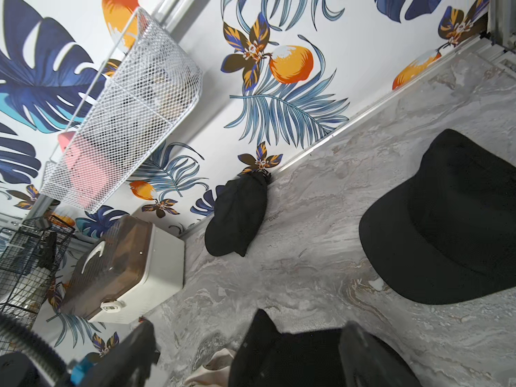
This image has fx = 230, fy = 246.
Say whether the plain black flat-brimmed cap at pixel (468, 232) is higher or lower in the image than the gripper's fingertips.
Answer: In the image, the plain black flat-brimmed cap at pixel (468, 232) appears higher than the gripper's fingertips.
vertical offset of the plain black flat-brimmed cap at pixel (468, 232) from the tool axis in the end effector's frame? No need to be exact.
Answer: It's 6cm down in the gripper's frame.
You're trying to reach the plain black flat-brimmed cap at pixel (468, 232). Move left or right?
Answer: right
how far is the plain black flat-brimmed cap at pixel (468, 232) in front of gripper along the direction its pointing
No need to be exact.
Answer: Looks like 17cm.
